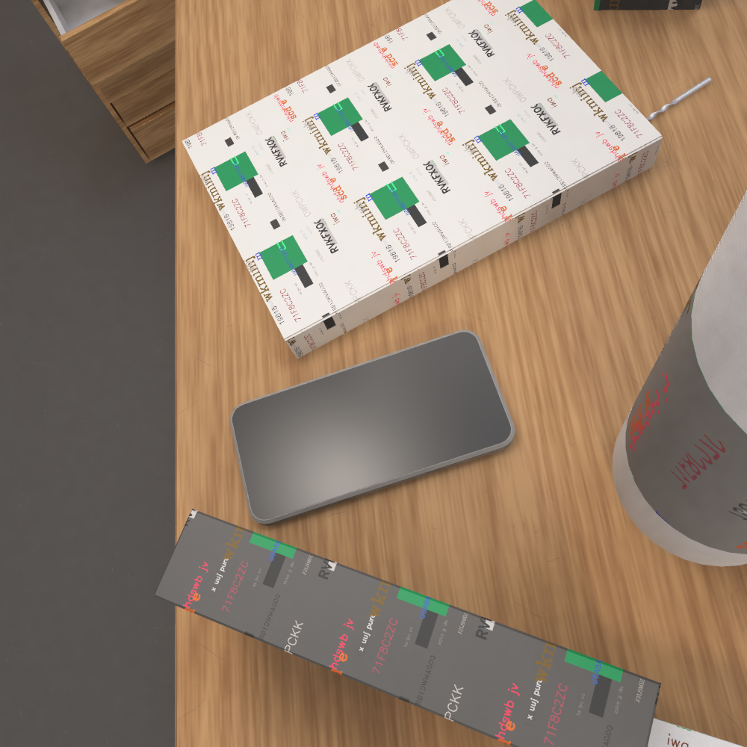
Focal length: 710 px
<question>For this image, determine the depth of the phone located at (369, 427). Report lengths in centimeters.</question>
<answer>36.5 cm.</answer>
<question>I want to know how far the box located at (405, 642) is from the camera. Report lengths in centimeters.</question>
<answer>24.9 cm.</answer>
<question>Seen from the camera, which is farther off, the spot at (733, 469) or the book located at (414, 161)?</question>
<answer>The book located at (414, 161).</answer>
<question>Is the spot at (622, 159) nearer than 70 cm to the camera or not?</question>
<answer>Yes.</answer>
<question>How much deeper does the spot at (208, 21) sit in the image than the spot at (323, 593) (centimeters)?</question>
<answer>24.9 cm.</answer>
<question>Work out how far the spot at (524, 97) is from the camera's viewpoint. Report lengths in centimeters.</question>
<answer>40.7 cm.</answer>
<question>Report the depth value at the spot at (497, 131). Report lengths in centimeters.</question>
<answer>40.1 cm.</answer>
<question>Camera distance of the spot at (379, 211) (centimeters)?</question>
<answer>39.4 cm.</answer>
